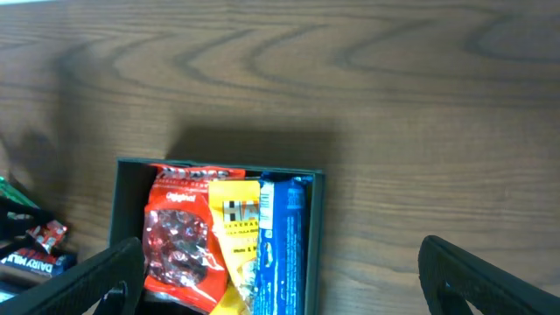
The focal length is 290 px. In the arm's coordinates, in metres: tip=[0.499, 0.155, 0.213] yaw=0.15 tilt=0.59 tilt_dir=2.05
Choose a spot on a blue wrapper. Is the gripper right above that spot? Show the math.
Blue wrapper: pixel (281, 253)
Where the gripper would land: (316, 219)
Offset right in the image ~ -0.028 m
Offset up in the image ~ -0.027 m
Image right, in the arm's axes = (cos(yaw), sin(yaw)) = (cos(0.15), sin(0.15)) = (0.989, 0.149)
Image up, in the arm's axes = (-sin(yaw), cos(yaw)) = (-0.149, 0.989)
Move = offset right * image right + offset up * image up = -0.028 * (0.989, 0.149) + (-0.027) * (-0.149, 0.989) = (-0.024, -0.031) m
Target = tip + move = (0.499, 0.155) + (-0.024, -0.031) = (0.475, 0.124) m
Length of the move = sqrt((-0.024)**2 + (-0.031)**2) = 0.039 m
Lined up (within 0.02 m)? 0.039 >= 0.02, so no
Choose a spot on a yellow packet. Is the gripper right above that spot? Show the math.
Yellow packet: pixel (234, 195)
Where the gripper would land: (316, 219)
Offset right in the image ~ -0.082 m
Offset up in the image ~ 0.020 m
Image right, in the arm's axes = (cos(yaw), sin(yaw)) = (cos(0.15), sin(0.15)) = (0.989, 0.149)
Image up, in the arm's axes = (-sin(yaw), cos(yaw)) = (-0.149, 0.989)
Move = offset right * image right + offset up * image up = -0.082 * (0.989, 0.149) + 0.020 * (-0.149, 0.989) = (-0.084, 0.008) m
Target = tip + move = (0.499, 0.155) + (-0.084, 0.008) = (0.415, 0.163) m
Length of the move = sqrt((-0.084)**2 + 0.008**2) = 0.084 m
Lined up (within 0.02 m)? 0.084 >= 0.02, so no
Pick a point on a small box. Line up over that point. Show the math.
Small box: pixel (135, 170)
Where the gripper would land: (316, 219)
Offset right in the image ~ -0.186 m
Offset up in the image ~ 0.045 m
Image right, in the arm's axes = (cos(yaw), sin(yaw)) = (cos(0.15), sin(0.15)) = (0.989, 0.149)
Image up, in the arm's axes = (-sin(yaw), cos(yaw)) = (-0.149, 0.989)
Move = offset right * image right + offset up * image up = -0.186 * (0.989, 0.149) + 0.045 * (-0.149, 0.989) = (-0.191, 0.017) m
Target = tip + move = (0.499, 0.155) + (-0.191, 0.017) = (0.308, 0.172) m
Length of the move = sqrt((-0.191)**2 + 0.017**2) = 0.192 m
Lined up already (within 0.02 m)? 0.192 >= 0.02, so no
